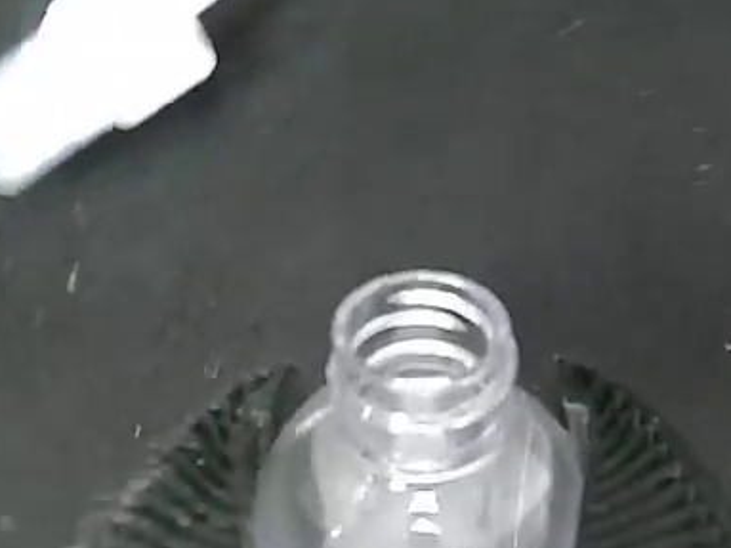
Does the camera see point (155,516) from a shorter distance than point (495,48)? Answer yes or no.

Yes

the depth at point (35,296)?

173 mm

camera to point (298,268) distance pls

173 mm

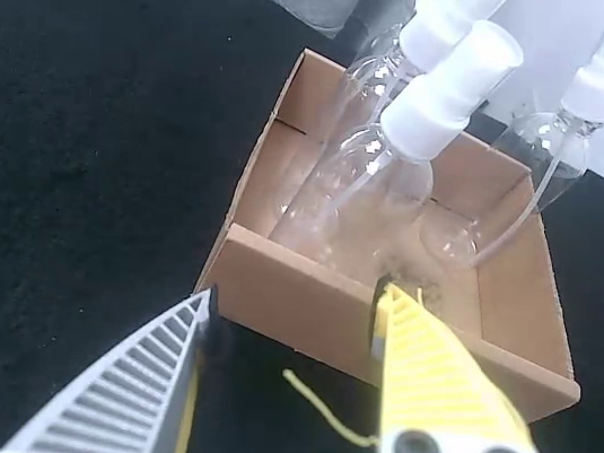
Does the camera see point (517,212) from a shorter distance than point (365,356)? Answer yes or no.

No

the depth at point (291,149)?

309 mm

camera to point (243,424) distance pls

201 mm

